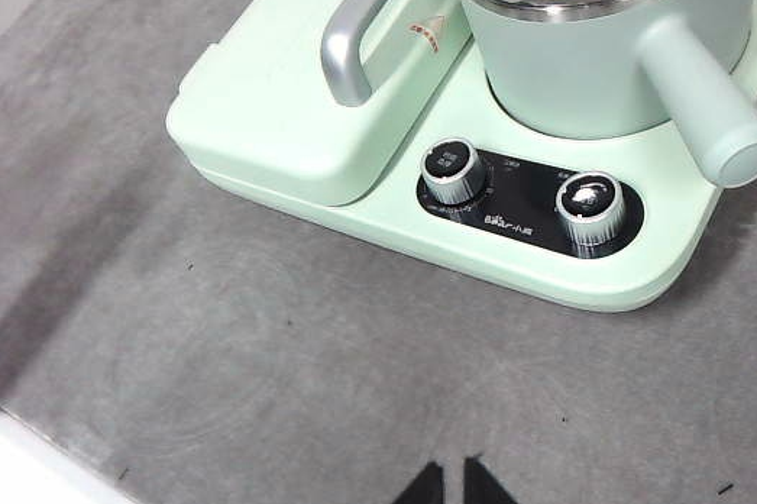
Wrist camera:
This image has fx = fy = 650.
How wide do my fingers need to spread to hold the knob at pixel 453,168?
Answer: Maybe 0.033 metres.
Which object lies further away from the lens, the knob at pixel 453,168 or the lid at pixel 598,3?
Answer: I think the knob.
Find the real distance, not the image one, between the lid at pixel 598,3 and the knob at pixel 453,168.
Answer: 0.109 metres or so.
